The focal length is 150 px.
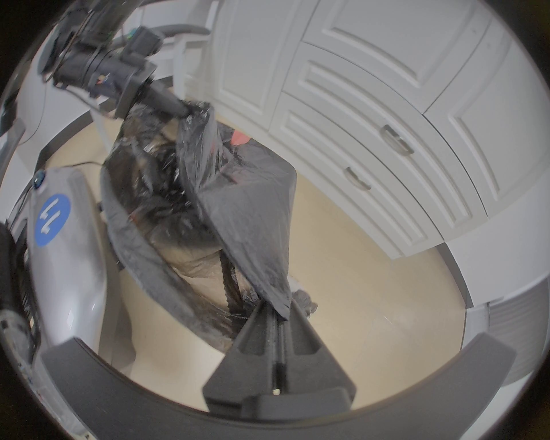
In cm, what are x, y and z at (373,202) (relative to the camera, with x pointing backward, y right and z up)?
(-47.6, 35.6, 6.3)

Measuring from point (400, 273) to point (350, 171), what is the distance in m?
0.546

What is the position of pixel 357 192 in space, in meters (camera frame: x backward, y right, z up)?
(-0.496, 0.302, 0.100)

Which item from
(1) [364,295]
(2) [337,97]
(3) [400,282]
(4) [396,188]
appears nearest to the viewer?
(2) [337,97]

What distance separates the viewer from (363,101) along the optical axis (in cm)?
29.9

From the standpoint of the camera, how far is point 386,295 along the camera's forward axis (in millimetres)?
481

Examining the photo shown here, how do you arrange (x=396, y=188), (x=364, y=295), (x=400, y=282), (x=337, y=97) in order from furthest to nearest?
(x=400, y=282)
(x=364, y=295)
(x=396, y=188)
(x=337, y=97)

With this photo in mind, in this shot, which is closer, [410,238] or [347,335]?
[347,335]

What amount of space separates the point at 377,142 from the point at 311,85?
0.865 feet

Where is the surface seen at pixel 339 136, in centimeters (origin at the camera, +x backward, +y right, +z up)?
(-41.3, 20.5, 26.8)

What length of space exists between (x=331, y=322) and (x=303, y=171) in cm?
56.7

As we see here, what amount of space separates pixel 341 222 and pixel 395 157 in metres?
0.311

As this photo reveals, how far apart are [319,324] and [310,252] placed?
0.228 m

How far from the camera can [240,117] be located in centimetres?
60.8

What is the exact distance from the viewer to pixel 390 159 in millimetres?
351

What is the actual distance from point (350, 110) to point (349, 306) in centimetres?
61.2

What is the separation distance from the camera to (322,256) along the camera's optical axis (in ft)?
1.571

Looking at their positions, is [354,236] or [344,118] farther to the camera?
[354,236]

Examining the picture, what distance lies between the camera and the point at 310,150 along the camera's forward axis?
0.515m

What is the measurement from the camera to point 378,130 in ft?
1.065

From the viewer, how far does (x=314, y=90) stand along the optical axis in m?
0.359

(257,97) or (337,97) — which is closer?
(337,97)

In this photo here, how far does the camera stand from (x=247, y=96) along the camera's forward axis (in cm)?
50.8
